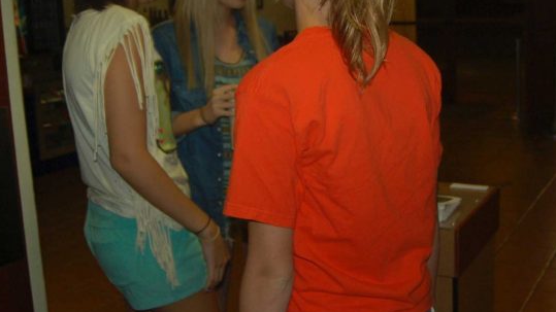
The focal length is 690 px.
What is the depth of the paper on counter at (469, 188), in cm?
231.1
